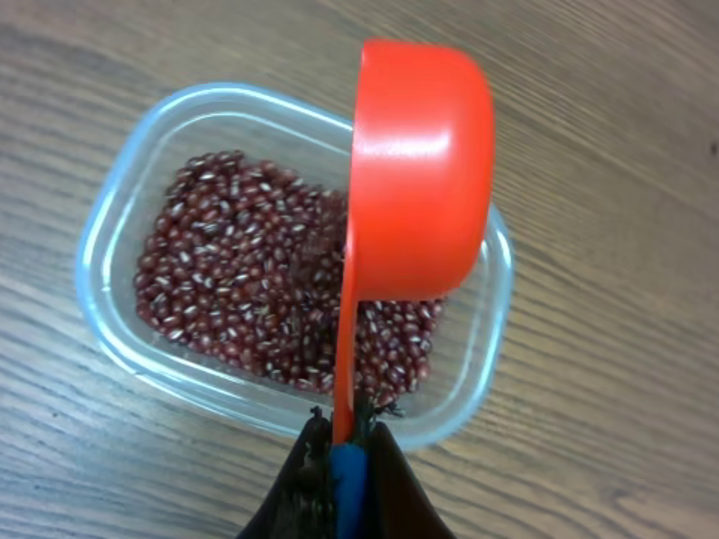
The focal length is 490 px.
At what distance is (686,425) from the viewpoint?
0.986 ft

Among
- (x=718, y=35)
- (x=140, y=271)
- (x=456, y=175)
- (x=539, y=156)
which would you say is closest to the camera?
(x=456, y=175)

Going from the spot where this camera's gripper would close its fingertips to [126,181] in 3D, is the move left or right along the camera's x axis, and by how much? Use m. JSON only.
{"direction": "left", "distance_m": 0.081}

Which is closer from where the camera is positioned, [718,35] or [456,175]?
[456,175]

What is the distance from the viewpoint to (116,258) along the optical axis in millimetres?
171

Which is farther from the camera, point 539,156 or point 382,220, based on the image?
point 539,156

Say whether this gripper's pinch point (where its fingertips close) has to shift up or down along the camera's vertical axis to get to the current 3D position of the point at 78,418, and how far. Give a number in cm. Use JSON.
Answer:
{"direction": "down", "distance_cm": 3.1}

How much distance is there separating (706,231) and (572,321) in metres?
0.137

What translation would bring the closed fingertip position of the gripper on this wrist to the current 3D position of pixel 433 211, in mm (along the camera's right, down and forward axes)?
(15, -46, 5)

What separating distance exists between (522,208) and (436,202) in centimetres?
21.8

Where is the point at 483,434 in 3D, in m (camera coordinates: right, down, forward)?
(0.067, 0.090, 0.263)

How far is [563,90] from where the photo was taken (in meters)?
0.329

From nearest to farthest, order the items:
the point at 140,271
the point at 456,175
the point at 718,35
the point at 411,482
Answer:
1. the point at 411,482
2. the point at 456,175
3. the point at 140,271
4. the point at 718,35

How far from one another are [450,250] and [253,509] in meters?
0.180

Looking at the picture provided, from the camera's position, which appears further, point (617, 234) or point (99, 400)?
point (617, 234)

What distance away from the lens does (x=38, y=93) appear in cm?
23.4

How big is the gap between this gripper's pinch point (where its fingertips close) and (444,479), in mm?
179

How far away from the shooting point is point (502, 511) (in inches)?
10.12

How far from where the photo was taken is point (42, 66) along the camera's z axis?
23.7 cm

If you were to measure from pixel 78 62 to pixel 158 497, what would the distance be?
0.702 feet

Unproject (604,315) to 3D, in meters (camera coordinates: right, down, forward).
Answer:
(0.152, 0.028, 0.301)

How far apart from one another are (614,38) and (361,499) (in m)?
0.396

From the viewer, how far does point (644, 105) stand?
348 millimetres

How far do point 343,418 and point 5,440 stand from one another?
19.4 centimetres

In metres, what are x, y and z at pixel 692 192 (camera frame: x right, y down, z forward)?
(0.238, -0.055, 0.344)

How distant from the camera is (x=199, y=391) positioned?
163 millimetres

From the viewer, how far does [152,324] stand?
0.195 m
